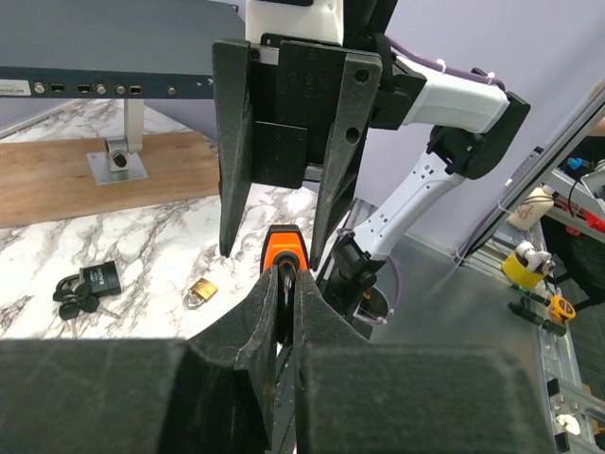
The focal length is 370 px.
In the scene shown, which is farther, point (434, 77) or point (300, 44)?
point (434, 77)

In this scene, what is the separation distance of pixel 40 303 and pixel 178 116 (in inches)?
23.31

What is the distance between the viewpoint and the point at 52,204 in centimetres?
66.9

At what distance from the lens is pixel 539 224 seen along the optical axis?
3.896 ft

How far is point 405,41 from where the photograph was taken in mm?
705

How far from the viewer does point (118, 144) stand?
0.732 metres

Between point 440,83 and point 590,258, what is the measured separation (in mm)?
1473

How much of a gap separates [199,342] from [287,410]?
2.8 cm

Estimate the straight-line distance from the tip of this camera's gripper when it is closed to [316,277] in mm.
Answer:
601

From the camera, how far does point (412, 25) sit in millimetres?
684

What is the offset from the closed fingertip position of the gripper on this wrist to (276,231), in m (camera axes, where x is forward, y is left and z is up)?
(0.029, 0.007, 0.019)

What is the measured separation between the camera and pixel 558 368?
78.9cm

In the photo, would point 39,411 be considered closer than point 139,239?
Yes

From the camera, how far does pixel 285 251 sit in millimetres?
157

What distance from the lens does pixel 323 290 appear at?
732 millimetres

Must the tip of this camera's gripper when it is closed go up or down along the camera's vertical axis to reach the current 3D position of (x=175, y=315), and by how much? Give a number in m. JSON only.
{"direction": "down", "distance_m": 0.120}

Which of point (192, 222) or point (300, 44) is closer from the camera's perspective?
point (300, 44)

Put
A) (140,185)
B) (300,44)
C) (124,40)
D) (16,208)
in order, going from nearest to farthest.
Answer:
(300,44) → (124,40) → (16,208) → (140,185)

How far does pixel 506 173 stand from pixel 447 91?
1.619ft

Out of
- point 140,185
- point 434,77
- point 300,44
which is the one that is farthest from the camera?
point 140,185

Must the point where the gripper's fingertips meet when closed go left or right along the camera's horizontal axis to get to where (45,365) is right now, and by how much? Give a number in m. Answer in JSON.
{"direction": "left", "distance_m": 0.017}

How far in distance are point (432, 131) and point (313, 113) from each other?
373 millimetres

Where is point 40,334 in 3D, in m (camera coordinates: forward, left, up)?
(0.529, 0.383, -0.149)

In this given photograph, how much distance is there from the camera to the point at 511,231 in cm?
109.3

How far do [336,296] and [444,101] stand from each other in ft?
1.360

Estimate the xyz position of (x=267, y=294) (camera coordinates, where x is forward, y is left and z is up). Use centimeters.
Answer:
(11.1, 1.1, -1.9)

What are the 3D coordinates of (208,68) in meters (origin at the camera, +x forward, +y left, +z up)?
(0.562, 0.147, 0.249)
